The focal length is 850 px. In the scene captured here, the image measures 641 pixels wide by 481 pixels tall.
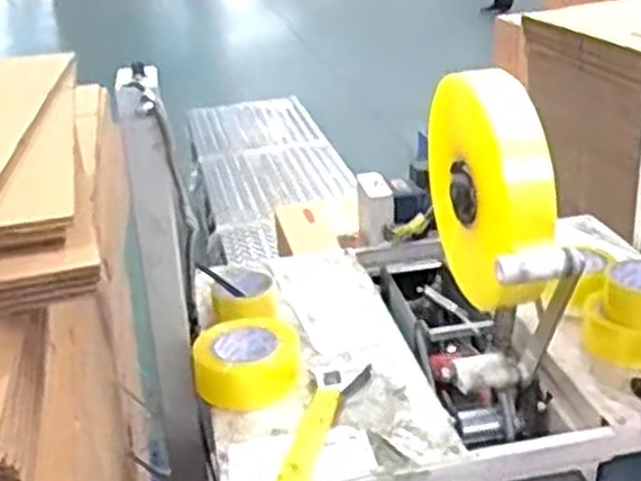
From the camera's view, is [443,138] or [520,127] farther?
[443,138]

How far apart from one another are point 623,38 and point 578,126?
0.208 metres

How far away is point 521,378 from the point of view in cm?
103.3

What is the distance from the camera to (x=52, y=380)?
2.380ft

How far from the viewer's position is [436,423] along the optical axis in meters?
0.969

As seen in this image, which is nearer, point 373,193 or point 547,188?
point 547,188

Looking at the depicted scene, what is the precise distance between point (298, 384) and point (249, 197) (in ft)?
6.088

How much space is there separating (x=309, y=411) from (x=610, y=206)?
1.068 meters

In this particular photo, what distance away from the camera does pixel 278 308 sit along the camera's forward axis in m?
1.171

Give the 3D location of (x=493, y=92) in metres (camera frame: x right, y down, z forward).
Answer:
(0.176, -0.150, 0.861)

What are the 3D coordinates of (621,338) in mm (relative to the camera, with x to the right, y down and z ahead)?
(370, 120, 1058)

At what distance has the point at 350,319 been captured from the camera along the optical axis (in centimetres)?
119.7

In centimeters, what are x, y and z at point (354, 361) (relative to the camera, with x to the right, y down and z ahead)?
(4.1, 14.7, 105.3)

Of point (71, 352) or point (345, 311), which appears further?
point (345, 311)

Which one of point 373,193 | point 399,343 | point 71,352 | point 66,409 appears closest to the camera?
point 66,409

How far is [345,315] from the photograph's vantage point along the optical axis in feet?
3.949

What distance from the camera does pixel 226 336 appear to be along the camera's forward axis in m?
1.064

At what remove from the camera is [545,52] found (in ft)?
5.852

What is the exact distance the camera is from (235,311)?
115.6cm

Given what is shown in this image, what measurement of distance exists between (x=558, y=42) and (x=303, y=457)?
45.25 inches

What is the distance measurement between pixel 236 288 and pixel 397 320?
0.235m

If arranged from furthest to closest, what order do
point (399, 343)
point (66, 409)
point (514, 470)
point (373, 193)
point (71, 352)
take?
point (373, 193) → point (399, 343) → point (514, 470) → point (71, 352) → point (66, 409)

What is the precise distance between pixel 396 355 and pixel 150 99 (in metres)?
0.454
